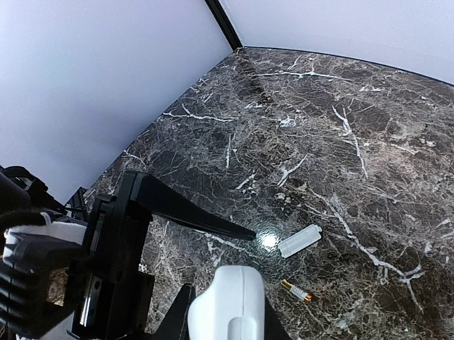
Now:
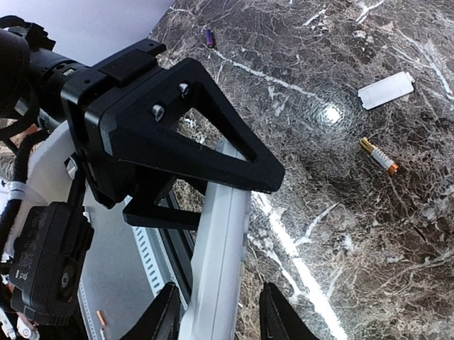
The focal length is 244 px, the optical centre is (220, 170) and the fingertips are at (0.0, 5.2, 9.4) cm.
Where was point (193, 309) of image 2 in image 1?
out of view
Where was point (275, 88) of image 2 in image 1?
[213, 244]
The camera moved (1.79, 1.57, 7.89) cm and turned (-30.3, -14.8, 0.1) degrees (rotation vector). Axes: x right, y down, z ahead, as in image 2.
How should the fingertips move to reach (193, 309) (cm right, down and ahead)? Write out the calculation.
In image 1: out of view, so can't triangulate
Depth ≈ 8.0 cm
Right of the camera ≈ -1.0 cm
Down from the camera ≈ 5.2 cm
Offset = (right, down, depth) − fingertips = (-1.0, 5.2, 8.0) − (0.0, 5.2, 9.4) = (-1.0, 0.0, -1.4) cm
Between the fingers? yes
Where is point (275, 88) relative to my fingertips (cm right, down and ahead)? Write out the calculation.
In image 1: (213, 244)
Lens distortion: too large to triangulate
Depth ≈ 27.9 cm
Right of the camera ≈ 6.7 cm
Down from the camera ≈ -9.9 cm
Offset = (right, down, depth) − fingertips = (6.7, -9.9, 27.9) − (0.0, 5.2, 9.4) = (6.7, -15.1, 18.5) cm
Between the fingers? no
